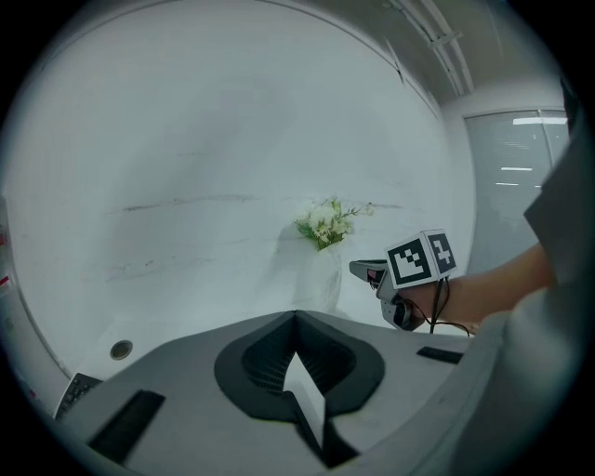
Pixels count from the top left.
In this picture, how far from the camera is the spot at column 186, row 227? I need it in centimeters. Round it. 29 cm
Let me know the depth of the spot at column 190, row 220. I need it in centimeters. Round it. 29 cm
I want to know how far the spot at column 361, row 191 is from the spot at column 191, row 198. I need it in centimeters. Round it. 55 cm
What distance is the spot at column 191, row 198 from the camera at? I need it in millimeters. 289 mm
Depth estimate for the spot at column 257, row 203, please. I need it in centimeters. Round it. 35 cm
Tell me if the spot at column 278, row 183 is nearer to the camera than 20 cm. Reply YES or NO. NO
